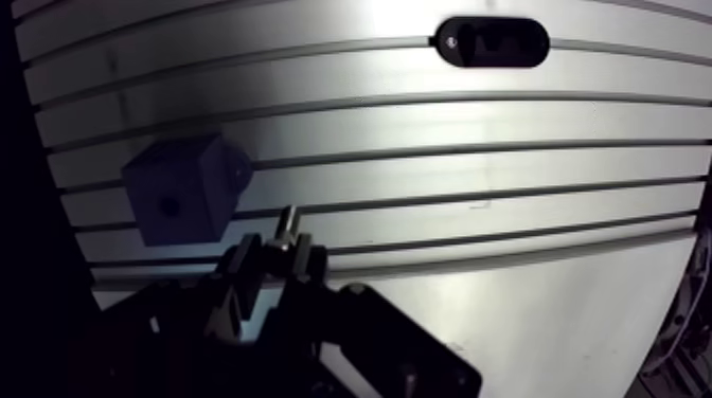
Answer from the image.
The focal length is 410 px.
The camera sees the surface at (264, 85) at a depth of 0.335 metres.
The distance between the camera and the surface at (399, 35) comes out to 0.317 metres.
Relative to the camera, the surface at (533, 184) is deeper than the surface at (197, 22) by 0.076 metres.
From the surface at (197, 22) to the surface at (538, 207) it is 0.376 metres.
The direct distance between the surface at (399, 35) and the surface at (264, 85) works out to 0.124 metres.
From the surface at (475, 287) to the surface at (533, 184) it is 0.129 metres.
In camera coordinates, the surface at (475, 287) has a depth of 0.427 metres.
